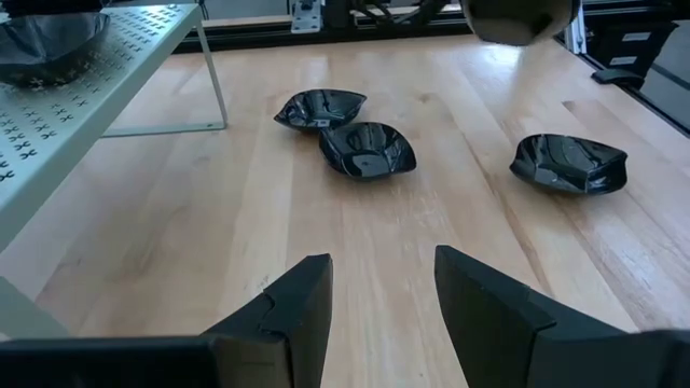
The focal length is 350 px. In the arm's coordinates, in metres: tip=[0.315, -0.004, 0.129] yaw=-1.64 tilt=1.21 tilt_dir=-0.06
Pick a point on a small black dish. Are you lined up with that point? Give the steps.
Small black dish: at (564, 163)
Spot straight below the gripper: below the image
Gap right in the image ≈ 0.181 m
Gap up in the image ≈ 0.185 m
Image right, in the arm's axes = (cos(yaw), sin(yaw)) = (cos(-1.64), sin(-1.64)) = (-0.069, -0.998)
Image up, in the arm's axes = (-sin(yaw), cos(yaw)) = (0.998, -0.069)
Move = gap right × image right + gap up × image up = 0.181 × (-0.069, -0.998) + 0.185 × (0.998, -0.069) = (0.172, -0.193) m
Goal = tip + move = (0.315, -0.004) + (0.172, -0.193) = (0.487, -0.197) m
Length of the move = √(0.172² + (-0.193)²) = 0.259 m
Lined up (within 0.02 m)? 0.259 ≥ 0.02, so no
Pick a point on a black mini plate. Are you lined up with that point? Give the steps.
Black mini plate: at (319, 108)
Spot straight below the gripper: below the image
Gap right in the image ≈ -0.046 m
Gap up in the image ≈ 0.301 m
Image right, in the arm's axes = (cos(yaw), sin(yaw)) = (cos(-1.64), sin(-1.64)) = (-0.069, -0.998)
Image up, in the arm's axes = (-sin(yaw), cos(yaw)) = (0.998, -0.069)
Move = gap right × image right + gap up × image up = -0.046 × (-0.069, -0.998) + 0.301 × (0.998, -0.069) = (0.304, 0.025) m
Goal = tip + move = (0.315, -0.004) + (0.304, 0.025) = (0.619, 0.021) m
Length of the move = √(0.304² + 0.025²) = 0.305 m
Lined up (within 0.02 m)? 0.305 ≥ 0.02, so no
